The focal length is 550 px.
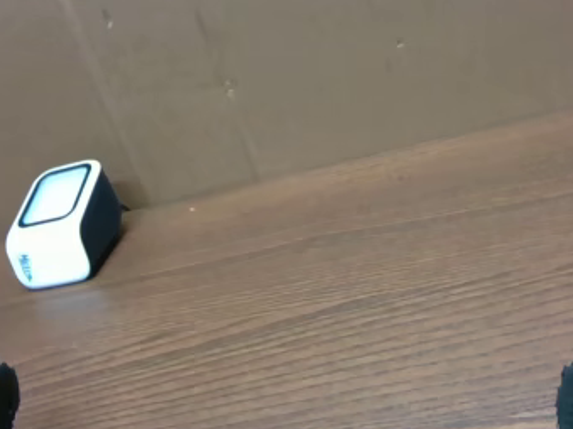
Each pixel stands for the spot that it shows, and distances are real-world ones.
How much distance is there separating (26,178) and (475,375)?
60.6 cm

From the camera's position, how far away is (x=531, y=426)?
0.917 ft

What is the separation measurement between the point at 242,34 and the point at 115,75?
157 millimetres

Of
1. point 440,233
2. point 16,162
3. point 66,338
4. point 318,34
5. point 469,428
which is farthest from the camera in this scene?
point 16,162

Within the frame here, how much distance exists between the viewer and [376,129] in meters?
0.613

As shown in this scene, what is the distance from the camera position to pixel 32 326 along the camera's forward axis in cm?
52.6

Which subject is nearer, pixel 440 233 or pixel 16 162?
pixel 440 233

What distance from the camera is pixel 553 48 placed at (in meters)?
0.544

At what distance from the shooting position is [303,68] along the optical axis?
58.8 cm

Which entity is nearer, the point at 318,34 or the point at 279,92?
the point at 318,34

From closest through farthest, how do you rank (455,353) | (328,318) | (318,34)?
(455,353) < (328,318) < (318,34)

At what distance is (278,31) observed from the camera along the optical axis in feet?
1.874

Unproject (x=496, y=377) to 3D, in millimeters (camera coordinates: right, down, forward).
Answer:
(119, 92, 313)

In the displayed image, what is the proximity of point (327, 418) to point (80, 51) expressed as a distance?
1.600 ft

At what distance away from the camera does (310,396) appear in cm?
34.4

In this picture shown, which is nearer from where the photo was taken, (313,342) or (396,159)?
(313,342)

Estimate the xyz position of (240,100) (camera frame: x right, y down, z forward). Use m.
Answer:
(-0.051, -0.130, 0.617)

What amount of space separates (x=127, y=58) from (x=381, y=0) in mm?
284

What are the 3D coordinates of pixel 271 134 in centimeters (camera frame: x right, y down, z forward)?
(-1.7, -9.4, 63.3)

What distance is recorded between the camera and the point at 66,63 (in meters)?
0.620

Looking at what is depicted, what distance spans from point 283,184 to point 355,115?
0.114 metres

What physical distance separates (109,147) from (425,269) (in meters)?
0.427

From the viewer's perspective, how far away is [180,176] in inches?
26.63
